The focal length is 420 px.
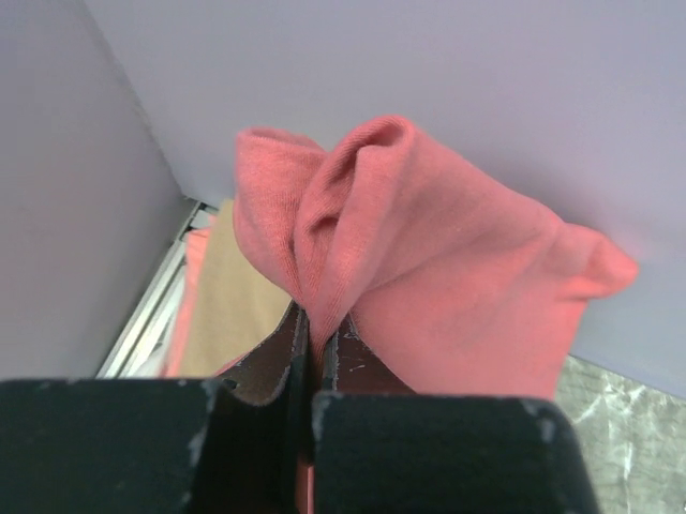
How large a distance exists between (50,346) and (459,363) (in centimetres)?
32.2

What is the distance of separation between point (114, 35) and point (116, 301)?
241 millimetres

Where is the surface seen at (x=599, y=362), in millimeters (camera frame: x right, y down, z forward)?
(252, 100, 405)

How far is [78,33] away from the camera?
0.841 feet

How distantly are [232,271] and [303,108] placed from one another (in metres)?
0.138

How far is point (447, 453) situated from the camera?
0.100ft

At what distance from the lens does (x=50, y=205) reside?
286 mm

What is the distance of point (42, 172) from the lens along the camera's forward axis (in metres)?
0.269

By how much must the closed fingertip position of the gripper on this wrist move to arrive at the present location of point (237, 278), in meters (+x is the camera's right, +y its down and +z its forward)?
(-0.074, -0.003, 0.174)

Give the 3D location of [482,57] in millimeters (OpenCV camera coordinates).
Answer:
(60, -86, 177)

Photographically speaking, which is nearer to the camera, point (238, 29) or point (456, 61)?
point (456, 61)

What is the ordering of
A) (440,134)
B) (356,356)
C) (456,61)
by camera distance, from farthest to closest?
(440,134) → (456,61) → (356,356)

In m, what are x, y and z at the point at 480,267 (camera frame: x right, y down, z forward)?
(0.064, 0.003, 0.191)

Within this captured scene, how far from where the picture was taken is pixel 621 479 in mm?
373

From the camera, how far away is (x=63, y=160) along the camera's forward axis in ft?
0.926

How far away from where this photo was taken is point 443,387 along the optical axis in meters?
0.198

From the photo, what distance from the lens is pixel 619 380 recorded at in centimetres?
40.3

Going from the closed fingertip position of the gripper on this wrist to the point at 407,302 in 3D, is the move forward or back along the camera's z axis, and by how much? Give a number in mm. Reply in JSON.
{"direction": "forward", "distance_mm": 20}

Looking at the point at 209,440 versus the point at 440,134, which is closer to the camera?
the point at 209,440

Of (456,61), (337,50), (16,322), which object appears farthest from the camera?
(16,322)

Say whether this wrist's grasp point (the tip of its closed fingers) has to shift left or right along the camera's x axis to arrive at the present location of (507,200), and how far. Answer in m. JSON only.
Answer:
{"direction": "right", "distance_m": 0.077}

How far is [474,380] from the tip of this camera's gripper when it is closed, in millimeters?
110

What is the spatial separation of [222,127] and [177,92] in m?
0.038

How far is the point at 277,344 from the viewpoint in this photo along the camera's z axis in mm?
100

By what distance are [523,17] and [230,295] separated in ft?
0.822

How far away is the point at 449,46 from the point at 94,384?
190 millimetres
